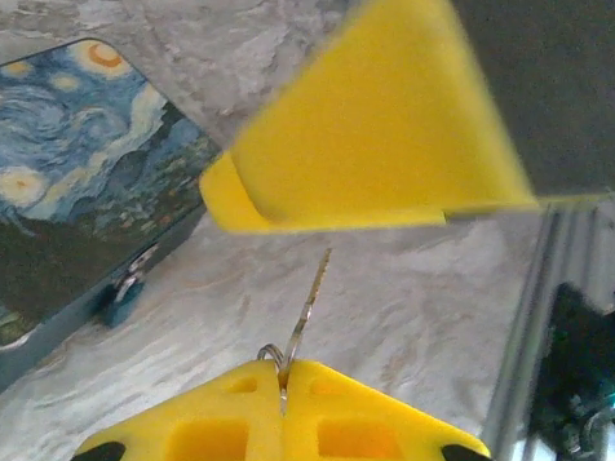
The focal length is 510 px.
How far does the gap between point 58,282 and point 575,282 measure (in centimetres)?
57.2

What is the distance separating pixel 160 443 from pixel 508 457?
409 millimetres

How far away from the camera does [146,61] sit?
42.5 cm

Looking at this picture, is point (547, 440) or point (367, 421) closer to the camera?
point (367, 421)

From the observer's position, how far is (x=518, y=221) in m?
0.61

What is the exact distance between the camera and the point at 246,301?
35.2cm

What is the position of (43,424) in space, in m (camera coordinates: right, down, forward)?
(-0.133, 0.097, 0.248)

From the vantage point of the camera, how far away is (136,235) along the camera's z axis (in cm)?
24.9

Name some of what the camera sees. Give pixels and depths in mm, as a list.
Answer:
- padlock (123,302): 277 mm

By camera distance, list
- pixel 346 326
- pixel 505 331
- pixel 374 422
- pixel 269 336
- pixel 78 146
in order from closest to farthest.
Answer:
pixel 374 422 < pixel 78 146 < pixel 269 336 < pixel 346 326 < pixel 505 331

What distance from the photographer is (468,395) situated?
16.52 inches

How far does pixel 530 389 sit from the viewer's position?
18.16 inches

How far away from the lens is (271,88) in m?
0.50

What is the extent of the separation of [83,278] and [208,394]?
169 mm

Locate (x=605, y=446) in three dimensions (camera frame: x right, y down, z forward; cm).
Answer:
(25.2, 18.2, 46.0)

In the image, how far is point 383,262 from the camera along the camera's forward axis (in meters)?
0.45

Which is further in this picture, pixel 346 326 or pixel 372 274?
pixel 372 274

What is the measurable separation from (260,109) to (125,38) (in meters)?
0.14
